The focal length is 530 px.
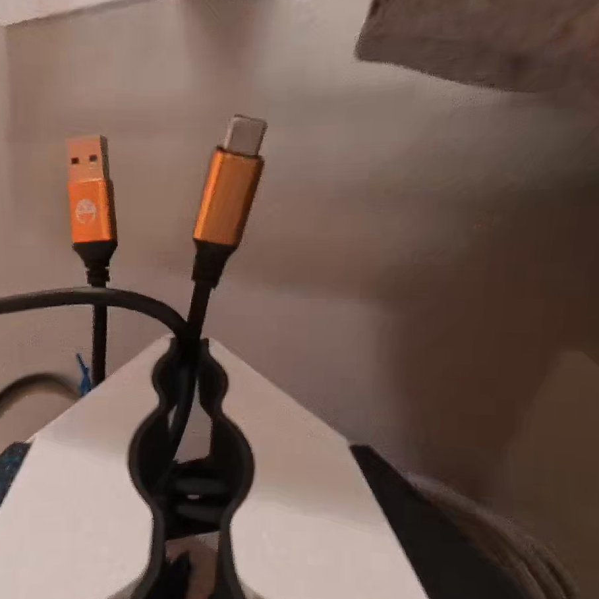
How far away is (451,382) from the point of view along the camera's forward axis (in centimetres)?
18.5

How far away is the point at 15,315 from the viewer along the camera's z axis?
269 mm

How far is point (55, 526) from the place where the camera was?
0.07 m

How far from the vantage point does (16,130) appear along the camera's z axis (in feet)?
1.01

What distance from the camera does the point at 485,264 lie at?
0.635 feet

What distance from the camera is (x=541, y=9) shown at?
0.386 ft

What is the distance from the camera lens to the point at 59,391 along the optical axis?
0.797 ft

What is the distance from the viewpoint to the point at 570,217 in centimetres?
18.9
